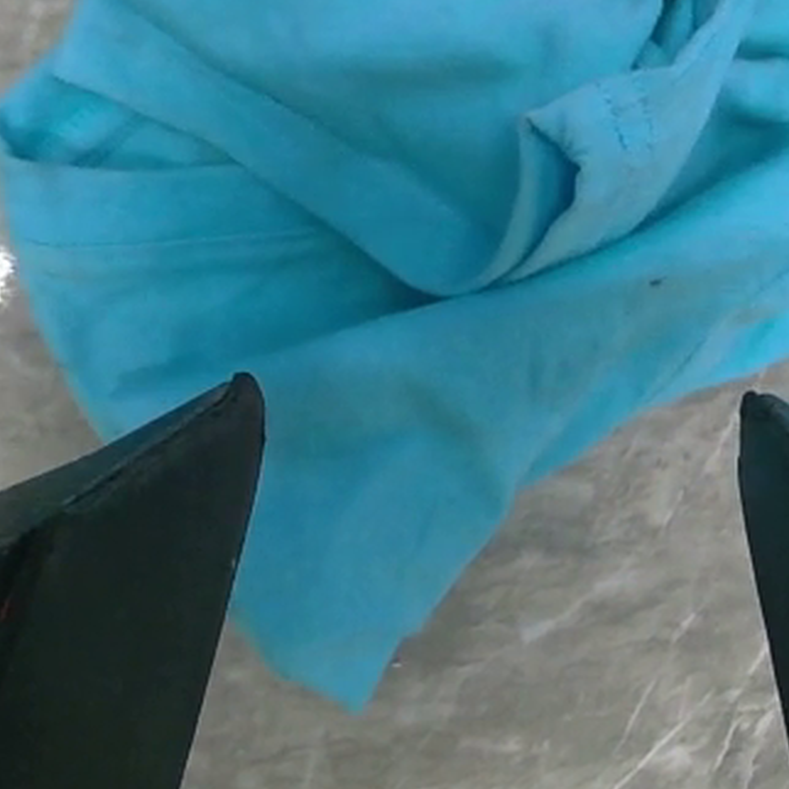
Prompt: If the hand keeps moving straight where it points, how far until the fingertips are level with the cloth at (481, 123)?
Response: 7 centimetres.

